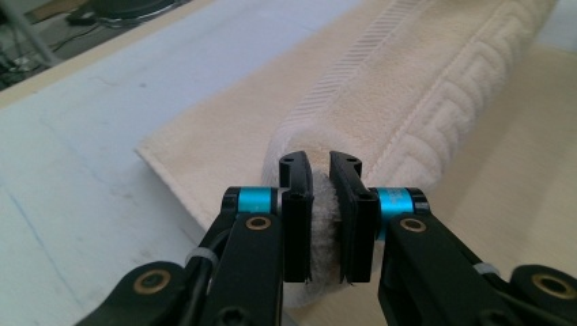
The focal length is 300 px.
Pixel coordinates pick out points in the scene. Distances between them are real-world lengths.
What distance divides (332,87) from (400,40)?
0.06 metres

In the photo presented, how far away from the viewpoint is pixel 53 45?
171.2 cm

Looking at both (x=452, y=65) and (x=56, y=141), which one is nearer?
(x=452, y=65)

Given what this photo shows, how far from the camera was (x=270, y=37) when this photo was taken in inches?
14.00

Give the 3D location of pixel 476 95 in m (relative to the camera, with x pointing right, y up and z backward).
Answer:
(0.116, 0.041, -0.180)

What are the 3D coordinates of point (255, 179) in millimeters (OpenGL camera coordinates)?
(-25, -12, -217)

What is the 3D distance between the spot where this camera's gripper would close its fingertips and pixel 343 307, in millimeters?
92

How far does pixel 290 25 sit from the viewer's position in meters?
0.37

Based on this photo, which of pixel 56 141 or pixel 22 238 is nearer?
pixel 22 238

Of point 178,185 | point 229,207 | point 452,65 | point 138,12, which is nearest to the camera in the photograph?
point 229,207

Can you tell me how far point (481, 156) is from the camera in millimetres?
222

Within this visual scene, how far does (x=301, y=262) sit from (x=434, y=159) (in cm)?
11.5

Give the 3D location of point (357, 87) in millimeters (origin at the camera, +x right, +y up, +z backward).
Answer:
(44, 48, -189)

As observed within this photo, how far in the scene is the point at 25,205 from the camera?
22.6 cm

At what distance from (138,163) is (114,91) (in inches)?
4.59

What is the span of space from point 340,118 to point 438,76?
6.9cm

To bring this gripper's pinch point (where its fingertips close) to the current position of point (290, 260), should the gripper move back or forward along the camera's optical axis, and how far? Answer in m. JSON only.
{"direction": "back", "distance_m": 0.033}

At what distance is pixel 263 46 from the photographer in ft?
1.12

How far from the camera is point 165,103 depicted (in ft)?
0.95

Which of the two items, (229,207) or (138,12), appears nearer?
(229,207)

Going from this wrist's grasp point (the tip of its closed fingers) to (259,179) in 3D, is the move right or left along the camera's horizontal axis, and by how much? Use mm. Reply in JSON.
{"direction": "left", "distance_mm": 31}

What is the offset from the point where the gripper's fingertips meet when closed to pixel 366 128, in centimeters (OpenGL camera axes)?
(3.6, 2.8, -5.8)

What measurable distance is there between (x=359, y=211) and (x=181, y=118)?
8.91 inches

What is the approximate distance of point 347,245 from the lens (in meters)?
0.08

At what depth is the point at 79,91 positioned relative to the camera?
0.32m

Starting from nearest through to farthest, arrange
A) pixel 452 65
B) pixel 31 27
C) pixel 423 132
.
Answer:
pixel 423 132 < pixel 452 65 < pixel 31 27

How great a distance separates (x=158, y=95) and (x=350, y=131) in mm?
217
